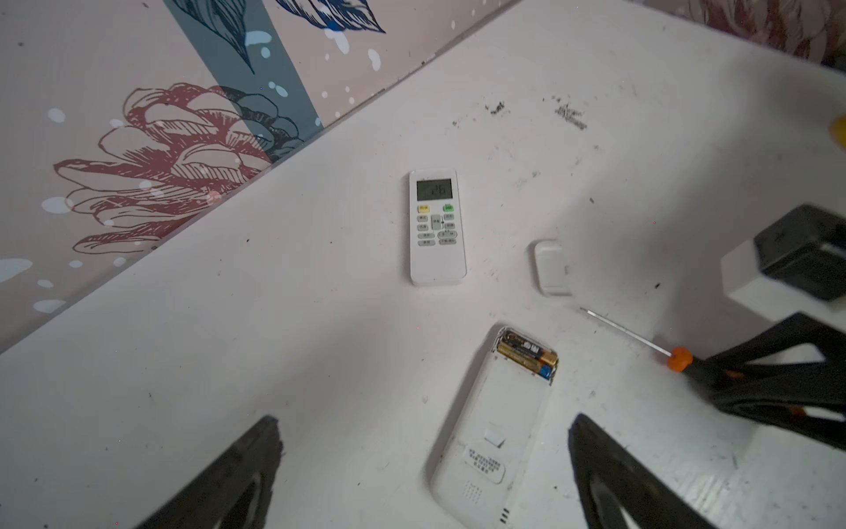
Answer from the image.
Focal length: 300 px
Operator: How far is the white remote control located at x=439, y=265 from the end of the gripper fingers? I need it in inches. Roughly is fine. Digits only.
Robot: 8
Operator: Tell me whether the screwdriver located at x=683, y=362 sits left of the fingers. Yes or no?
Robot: No
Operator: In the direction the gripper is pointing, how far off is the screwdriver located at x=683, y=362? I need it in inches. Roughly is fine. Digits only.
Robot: 4
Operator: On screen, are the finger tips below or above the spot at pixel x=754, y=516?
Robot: Above
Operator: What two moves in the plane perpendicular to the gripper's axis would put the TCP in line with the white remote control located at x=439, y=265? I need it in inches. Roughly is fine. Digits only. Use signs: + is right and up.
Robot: 1, -2
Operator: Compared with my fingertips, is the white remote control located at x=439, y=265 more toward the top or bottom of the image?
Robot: Top
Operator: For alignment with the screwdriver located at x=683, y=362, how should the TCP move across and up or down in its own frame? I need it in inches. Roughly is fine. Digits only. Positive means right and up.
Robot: 8, -3
